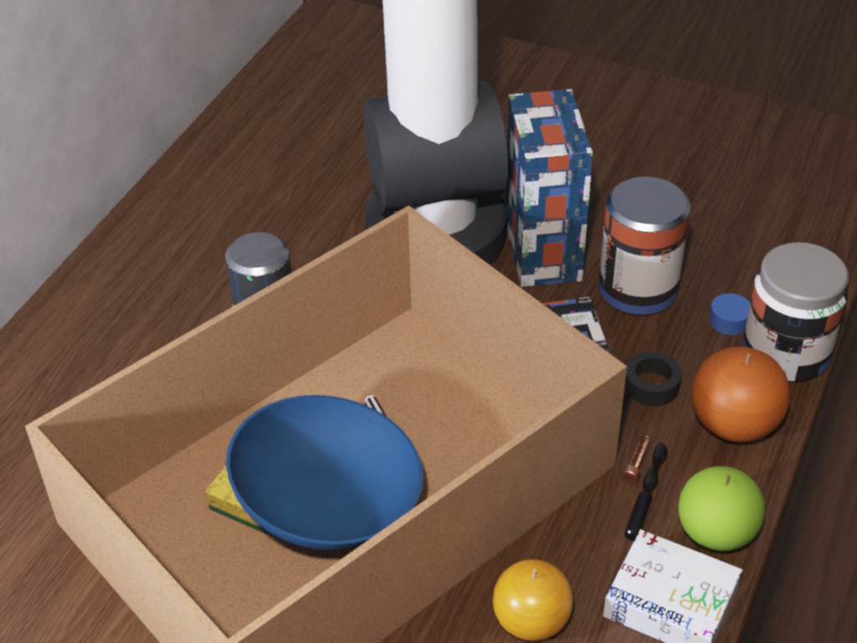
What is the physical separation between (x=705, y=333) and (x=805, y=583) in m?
0.90

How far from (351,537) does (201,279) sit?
365mm

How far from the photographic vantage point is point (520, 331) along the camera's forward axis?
118.2 cm

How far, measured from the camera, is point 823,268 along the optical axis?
1.20 metres

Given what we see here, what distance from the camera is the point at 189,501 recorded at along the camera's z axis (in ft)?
3.80

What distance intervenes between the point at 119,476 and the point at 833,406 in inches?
57.20

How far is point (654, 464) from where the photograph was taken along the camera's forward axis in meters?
1.17

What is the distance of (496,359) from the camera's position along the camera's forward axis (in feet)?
4.06

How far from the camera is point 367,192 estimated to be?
1.44 meters

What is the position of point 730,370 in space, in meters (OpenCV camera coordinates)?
(0.247, 0.040, 1.156)

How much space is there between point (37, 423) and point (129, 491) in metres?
0.13

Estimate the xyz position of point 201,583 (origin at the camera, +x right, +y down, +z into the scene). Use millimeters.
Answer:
(-177, 204, 1100)

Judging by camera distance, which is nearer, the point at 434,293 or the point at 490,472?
the point at 490,472

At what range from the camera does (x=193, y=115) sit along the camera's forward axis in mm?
1571

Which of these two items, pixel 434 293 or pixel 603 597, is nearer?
pixel 603 597

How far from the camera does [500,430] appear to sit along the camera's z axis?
3.956 feet

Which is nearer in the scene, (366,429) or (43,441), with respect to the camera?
(43,441)
